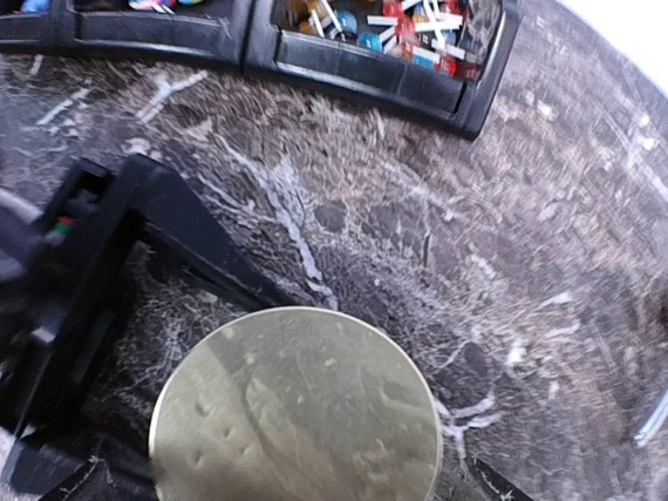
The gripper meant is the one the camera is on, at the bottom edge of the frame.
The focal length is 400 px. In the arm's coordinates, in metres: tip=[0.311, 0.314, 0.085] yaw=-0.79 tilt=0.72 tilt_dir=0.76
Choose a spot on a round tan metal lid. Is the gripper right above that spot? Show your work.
Round tan metal lid: pixel (297, 431)
Going straight down, the gripper lands at: (282, 480)
Gap right in the image ≈ 0.004 m
Gap up in the image ≈ 0.014 m
Image right, in the arm's axes = (cos(yaw), sin(yaw)) = (cos(-0.79), sin(-0.79)) = (0.704, -0.710)
Image up, in the arm's axes = (-sin(yaw), cos(yaw)) = (0.710, 0.704)
Move = gap right × image right + gap up × image up = 0.004 × (0.704, -0.710) + 0.014 × (0.710, 0.704) = (0.013, 0.007) m
Goal = tip + move = (0.311, 0.314) + (0.013, 0.007) = (0.324, 0.321) m
Distance to move = √(0.013² + 0.007²) = 0.015 m
Lined up (within 0.02 m)? 0.015 < 0.02, so yes
